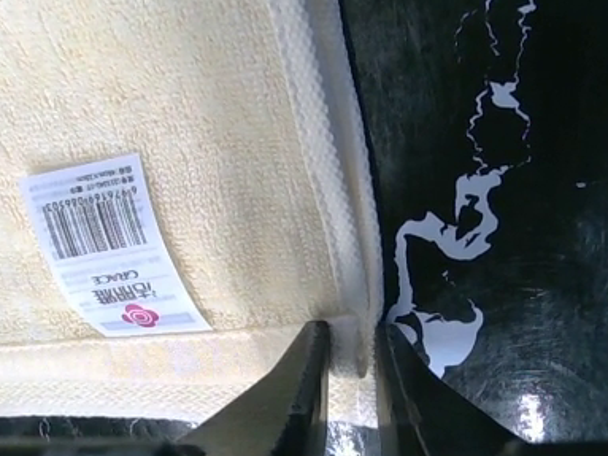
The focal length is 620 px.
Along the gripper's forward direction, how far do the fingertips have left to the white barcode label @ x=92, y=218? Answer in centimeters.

The white barcode label @ x=92, y=218 lies ahead of the gripper tips, along the gripper axis, by 1.2 cm.

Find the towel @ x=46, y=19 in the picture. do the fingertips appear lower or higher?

In the picture, the fingertips appear lower than the towel @ x=46, y=19.

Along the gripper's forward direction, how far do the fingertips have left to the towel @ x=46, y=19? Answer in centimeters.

The towel @ x=46, y=19 lies ahead of the gripper tips, along the gripper axis, by 2.8 cm.

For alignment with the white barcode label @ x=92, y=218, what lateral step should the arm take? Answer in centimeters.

Compared with the fingertips, the white barcode label @ x=92, y=218 sits off to the side by 5.6 cm to the left.

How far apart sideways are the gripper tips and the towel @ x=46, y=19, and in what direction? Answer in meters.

The horizontal offset in the image from the tool tip to the towel @ x=46, y=19 is 0.057 m to the left.

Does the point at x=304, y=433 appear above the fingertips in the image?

No.

